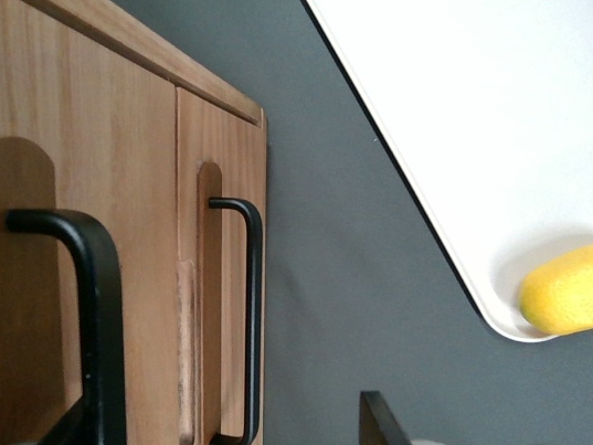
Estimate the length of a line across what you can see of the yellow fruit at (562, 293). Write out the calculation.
Real size ≈ 5.4 cm
Opposite edges: (562, 256), (562, 334)
Size in pixels = 334 - 256 = 78 px
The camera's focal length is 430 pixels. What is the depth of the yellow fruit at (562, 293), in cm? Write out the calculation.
Depth = focal length · real size / size in pixels = 430 · 5.4 / 78 = 29.8 cm
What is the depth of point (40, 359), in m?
0.139
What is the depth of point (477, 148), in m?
0.328
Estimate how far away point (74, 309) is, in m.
0.154
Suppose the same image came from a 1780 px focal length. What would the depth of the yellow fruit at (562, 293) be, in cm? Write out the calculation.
Depth = focal length · real size / size in pixels = 1780 · 5.4 / 78 = 123.2 cm
